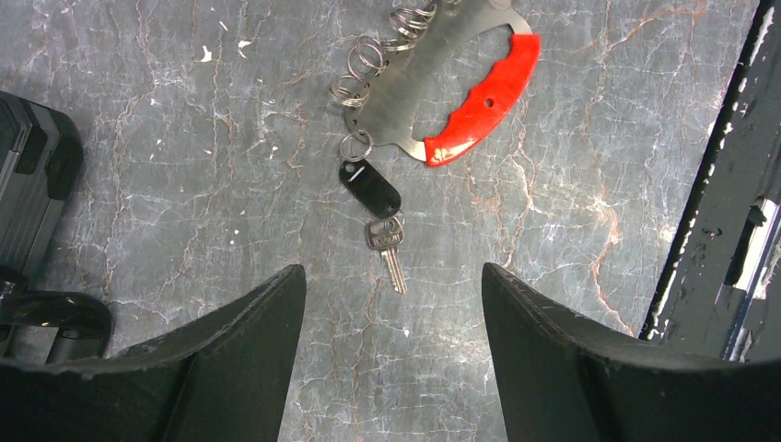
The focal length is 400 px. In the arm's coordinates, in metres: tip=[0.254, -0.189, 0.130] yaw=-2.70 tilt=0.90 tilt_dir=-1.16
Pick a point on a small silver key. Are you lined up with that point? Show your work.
Small silver key: pixel (386, 229)
Going straight down, the gripper lands at: (386, 252)
Error right in the image ≈ 0.000 m
Error up in the image ≈ 0.016 m
Image right, in the arm's axes = (cos(yaw), sin(yaw)) = (cos(-2.70), sin(-2.70)) = (-0.904, -0.427)
Image up, in the arm's axes = (-sin(yaw), cos(yaw)) = (0.427, -0.904)
Move = error right × image right + error up × image up = 0.000 × (-0.904, -0.427) + 0.016 × (0.427, -0.904) = (0.007, -0.014) m
New position = tip + move = (0.254, -0.189) + (0.007, -0.014) = (0.261, -0.203) m
Length of the move = √(0.007² + (-0.014)²) = 0.016 m
Lined up (within 0.02 m)? 0.016 < 0.02, so yes
